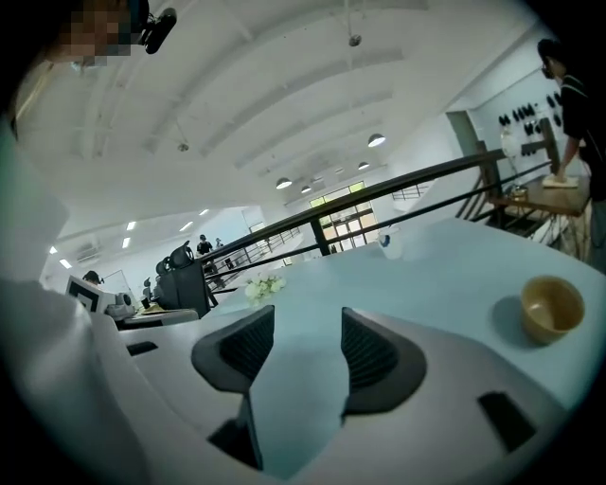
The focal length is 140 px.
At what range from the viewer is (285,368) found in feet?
0.655

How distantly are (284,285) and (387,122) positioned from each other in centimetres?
546.2

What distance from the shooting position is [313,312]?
34.0 cm

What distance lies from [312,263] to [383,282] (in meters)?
0.398

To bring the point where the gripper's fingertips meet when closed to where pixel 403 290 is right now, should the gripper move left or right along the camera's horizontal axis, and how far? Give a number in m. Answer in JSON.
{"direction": "right", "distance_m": 0.229}

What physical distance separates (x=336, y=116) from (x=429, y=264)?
453.6 centimetres

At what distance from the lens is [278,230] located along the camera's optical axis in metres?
0.929

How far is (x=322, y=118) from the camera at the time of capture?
318.0 cm

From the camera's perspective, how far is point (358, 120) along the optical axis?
337.4cm

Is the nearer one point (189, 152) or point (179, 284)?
point (179, 284)

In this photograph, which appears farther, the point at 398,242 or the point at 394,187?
the point at 394,187

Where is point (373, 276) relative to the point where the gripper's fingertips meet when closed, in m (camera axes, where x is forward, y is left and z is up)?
(0.285, -0.207, -0.051)

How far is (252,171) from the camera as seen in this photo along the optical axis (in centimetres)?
453.5

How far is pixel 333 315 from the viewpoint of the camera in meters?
0.300

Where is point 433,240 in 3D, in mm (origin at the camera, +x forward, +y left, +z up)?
(416, -460, 2)

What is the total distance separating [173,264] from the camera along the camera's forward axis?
2.904 feet

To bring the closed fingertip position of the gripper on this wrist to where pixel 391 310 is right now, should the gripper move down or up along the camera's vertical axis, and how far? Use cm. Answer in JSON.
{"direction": "down", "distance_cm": 8.5}

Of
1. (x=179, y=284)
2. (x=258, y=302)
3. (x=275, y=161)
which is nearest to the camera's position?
(x=258, y=302)

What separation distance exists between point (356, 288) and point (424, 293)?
172 mm

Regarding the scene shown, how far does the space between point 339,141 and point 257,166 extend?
290.9cm

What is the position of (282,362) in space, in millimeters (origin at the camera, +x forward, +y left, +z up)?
(216, 43, -225)

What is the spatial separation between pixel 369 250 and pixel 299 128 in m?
4.225

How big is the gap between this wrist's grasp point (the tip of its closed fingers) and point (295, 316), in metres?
0.282

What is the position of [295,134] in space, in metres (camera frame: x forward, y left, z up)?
(3.542, 0.280, 3.057)

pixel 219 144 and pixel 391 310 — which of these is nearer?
pixel 391 310

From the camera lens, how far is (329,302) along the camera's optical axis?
0.355m

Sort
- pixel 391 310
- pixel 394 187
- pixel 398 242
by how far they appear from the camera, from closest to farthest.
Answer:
pixel 391 310 < pixel 398 242 < pixel 394 187
